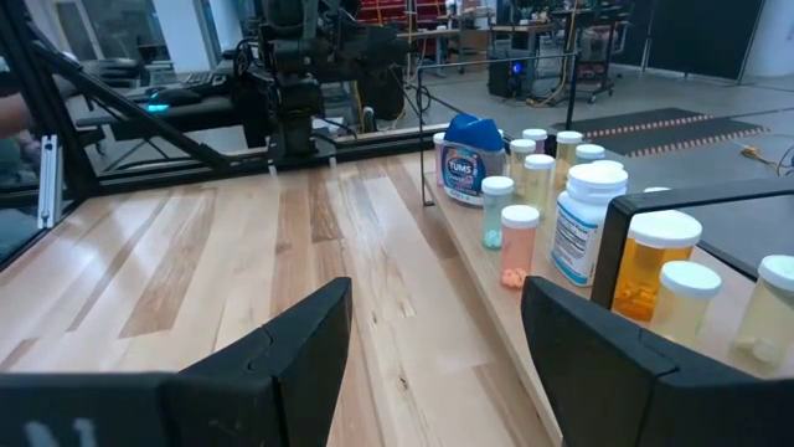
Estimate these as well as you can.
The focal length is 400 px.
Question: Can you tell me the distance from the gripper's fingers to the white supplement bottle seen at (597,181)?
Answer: Approximately 210 mm.

